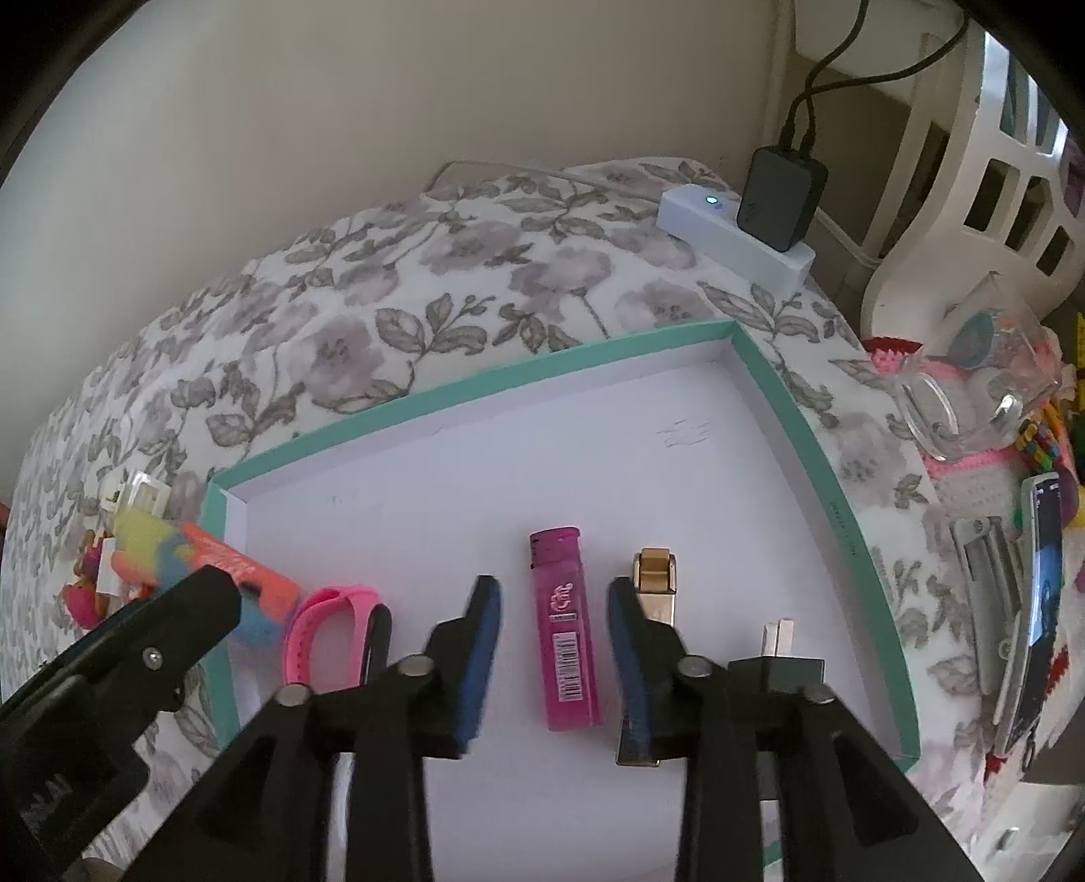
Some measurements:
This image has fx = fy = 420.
Determine whether the pink lighter at column 555, row 549 is wider than 5 cm.
Answer:
no
How distant is the black plug adapter at column 785, row 185 from the gold lighter at column 653, row 564? Roughly is fine.
Answer:
about 23 cm
In this picture, how far from the camera is the gold lighter at column 653, row 564? Roughly is fine.
Answer:
about 15 cm
